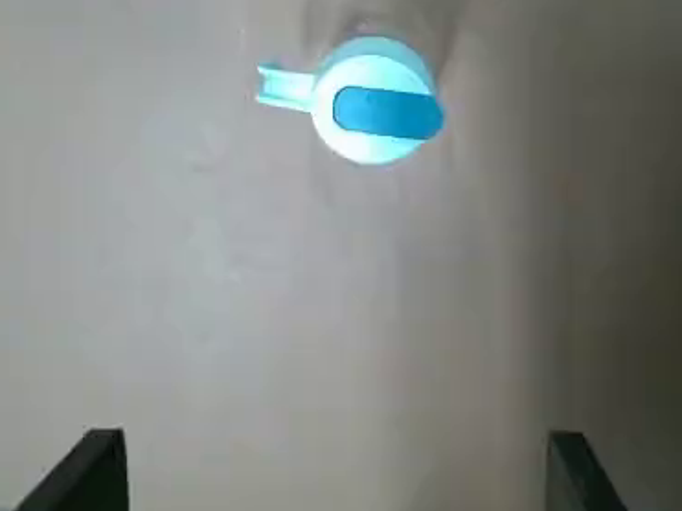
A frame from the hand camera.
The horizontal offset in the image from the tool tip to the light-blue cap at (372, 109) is 0.1 centimetres to the right.
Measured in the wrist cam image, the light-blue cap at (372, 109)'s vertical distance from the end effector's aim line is 7.6 centimetres up.
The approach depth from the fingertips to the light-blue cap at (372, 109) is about 20.5 centimetres.
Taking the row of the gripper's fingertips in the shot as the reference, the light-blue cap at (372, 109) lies above it.
